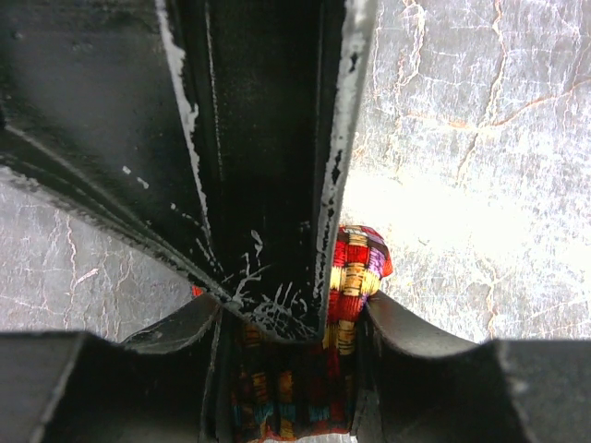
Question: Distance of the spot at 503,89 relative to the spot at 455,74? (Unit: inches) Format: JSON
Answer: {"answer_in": 0.9}

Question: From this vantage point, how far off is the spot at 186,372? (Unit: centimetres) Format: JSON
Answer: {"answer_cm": 5.5}

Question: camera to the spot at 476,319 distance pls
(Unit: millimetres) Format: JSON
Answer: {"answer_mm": 162}

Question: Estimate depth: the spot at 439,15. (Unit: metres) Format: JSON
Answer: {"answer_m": 0.169}

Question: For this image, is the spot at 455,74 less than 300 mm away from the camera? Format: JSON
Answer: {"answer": true}

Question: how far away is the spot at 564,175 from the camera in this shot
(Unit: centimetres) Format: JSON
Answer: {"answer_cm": 16.6}

